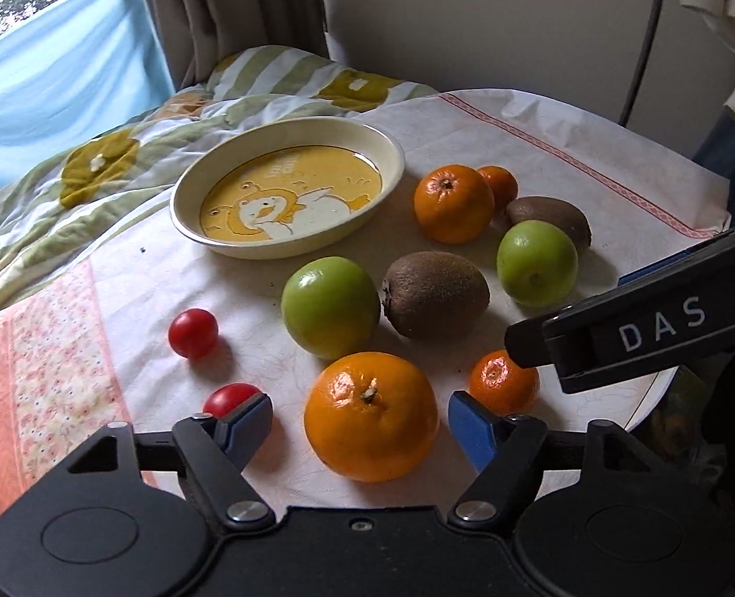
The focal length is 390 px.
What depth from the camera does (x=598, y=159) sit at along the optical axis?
350 mm

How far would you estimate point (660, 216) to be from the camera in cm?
29.8

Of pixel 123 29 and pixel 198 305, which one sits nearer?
pixel 198 305

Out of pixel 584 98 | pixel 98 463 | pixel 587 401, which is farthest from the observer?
pixel 584 98

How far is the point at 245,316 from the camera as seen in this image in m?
0.252

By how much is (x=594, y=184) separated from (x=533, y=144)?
0.088m

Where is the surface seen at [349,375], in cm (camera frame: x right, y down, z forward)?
(-0.8, 3.4, 16.9)

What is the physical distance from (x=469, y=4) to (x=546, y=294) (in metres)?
0.979

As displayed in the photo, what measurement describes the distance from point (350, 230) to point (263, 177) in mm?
140

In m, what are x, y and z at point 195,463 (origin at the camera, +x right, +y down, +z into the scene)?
(-0.038, 0.037, 0.074)

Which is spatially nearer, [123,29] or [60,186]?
[60,186]

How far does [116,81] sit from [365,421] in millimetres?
1582

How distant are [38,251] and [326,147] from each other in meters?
0.693

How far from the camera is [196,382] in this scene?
0.221m

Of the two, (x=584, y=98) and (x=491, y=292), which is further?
(x=584, y=98)

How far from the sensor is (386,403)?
0.156 metres

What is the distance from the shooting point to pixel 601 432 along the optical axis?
83 millimetres

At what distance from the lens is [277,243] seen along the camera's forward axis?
243mm

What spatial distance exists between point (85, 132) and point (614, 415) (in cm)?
166.7

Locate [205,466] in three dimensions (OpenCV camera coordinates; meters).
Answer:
(-0.036, 0.037, 0.074)

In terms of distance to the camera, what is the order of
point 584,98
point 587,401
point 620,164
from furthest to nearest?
1. point 584,98
2. point 620,164
3. point 587,401

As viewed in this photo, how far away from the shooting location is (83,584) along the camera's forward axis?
3.2cm

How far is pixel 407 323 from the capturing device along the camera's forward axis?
8.35 inches
